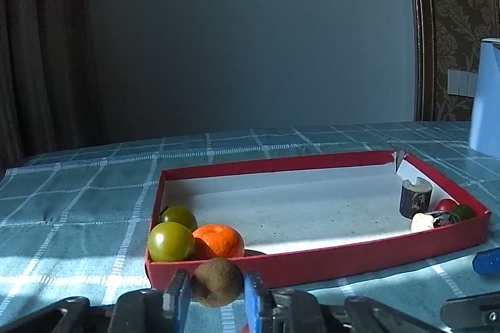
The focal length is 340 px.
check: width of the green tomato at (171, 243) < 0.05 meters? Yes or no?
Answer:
Yes.
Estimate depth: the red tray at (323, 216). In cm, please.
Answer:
32.9 centimeters.
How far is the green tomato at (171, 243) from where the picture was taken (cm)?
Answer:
22.6 centimeters.
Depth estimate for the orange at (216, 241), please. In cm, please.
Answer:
24.4 centimeters.
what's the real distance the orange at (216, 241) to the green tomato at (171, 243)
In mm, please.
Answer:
36 millimeters.
